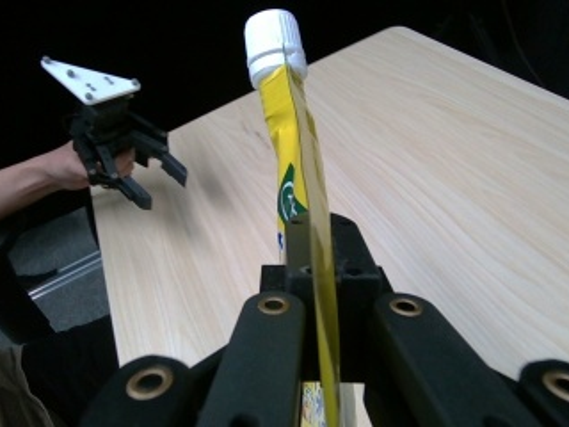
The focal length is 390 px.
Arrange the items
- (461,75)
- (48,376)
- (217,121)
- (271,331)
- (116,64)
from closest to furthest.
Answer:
(271,331), (48,376), (461,75), (217,121), (116,64)

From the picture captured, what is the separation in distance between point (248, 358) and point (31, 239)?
179.3 cm

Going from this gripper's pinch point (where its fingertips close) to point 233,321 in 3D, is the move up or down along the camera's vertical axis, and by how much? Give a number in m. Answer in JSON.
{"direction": "down", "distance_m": 0.100}

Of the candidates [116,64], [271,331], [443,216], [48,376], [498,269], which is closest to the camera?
[271,331]

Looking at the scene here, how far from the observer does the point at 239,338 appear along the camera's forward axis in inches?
2.42

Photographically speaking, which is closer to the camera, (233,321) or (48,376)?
(233,321)

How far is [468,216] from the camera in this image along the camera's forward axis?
0.396m

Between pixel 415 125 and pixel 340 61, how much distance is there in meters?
0.221

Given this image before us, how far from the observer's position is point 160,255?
0.461 metres

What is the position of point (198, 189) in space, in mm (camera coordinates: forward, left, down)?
(525, 117, -33)

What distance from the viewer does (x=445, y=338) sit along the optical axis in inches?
2.41

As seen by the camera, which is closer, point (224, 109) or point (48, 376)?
point (48, 376)

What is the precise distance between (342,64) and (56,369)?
60.7cm

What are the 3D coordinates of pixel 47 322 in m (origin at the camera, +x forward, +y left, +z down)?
(0.676, 0.422, 0.194)

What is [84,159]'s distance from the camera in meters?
0.415

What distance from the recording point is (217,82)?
1.120 m

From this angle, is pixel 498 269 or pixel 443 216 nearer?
pixel 498 269

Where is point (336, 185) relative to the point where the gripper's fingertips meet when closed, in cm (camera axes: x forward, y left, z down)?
(35.5, -5.6, -4.0)

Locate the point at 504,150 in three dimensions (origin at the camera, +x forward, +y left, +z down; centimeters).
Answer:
(44.3, -25.1, -7.2)

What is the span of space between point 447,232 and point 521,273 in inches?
2.91

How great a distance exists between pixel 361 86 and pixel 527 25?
1.088 m

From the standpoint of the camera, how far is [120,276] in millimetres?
453

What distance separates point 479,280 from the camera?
350mm

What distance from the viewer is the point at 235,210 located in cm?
48.0

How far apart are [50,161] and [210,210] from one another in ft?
0.706

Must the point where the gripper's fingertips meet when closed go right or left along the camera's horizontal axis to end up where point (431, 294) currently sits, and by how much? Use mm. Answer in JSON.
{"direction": "right", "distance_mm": 125}

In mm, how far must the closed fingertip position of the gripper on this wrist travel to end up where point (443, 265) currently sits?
295
